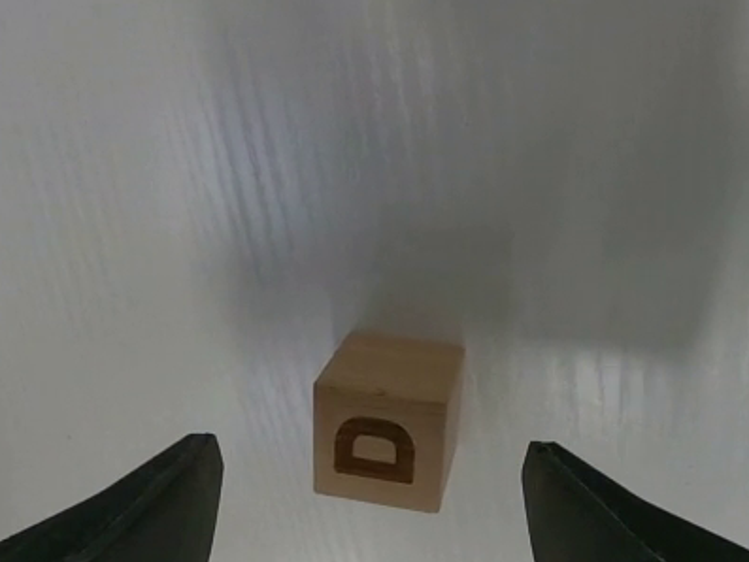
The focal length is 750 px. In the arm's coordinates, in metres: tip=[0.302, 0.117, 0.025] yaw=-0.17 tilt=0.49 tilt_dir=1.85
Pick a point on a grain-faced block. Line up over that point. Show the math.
Grain-faced block: pixel (387, 393)
Going straight down, the gripper lands at: (379, 432)
Gap right in the picture: about 0.002 m
Gap up in the picture: about 0.008 m
Picture right, in the arm's axes = (cos(yaw), sin(yaw)) = (cos(-0.17), sin(-0.17)) = (0.986, -0.169)
Picture up, in the arm's axes = (-sin(yaw), cos(yaw)) = (0.169, 0.986)
Move = gap right * picture right + gap up * picture up = 0.002 * (0.986, -0.169) + 0.008 * (0.169, 0.986) = (0.003, 0.008) m
New position = tip + move = (0.302, 0.117) + (0.003, 0.008) = (0.305, 0.125) m
Distance to move = sqrt(0.003^2 + 0.008^2) = 0.009 m
Lined up before moving (within 0.02 m)? 0.009 < 0.02, so yes
